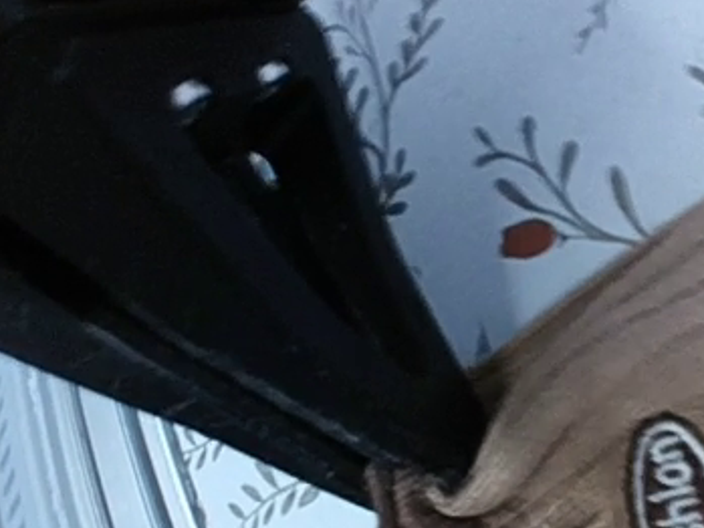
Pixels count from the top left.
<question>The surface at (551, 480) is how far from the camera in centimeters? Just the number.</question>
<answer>9</answer>
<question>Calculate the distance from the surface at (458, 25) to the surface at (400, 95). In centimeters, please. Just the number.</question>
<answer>2</answer>
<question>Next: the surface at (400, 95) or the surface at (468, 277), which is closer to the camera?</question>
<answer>surface at (468, 277)</answer>
